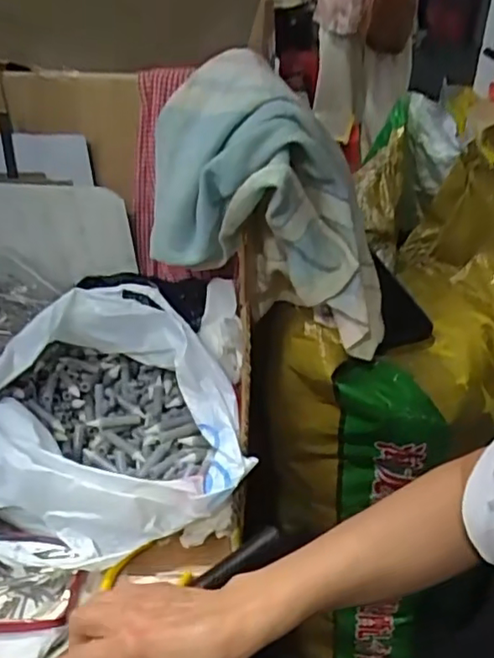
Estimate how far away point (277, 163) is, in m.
0.447
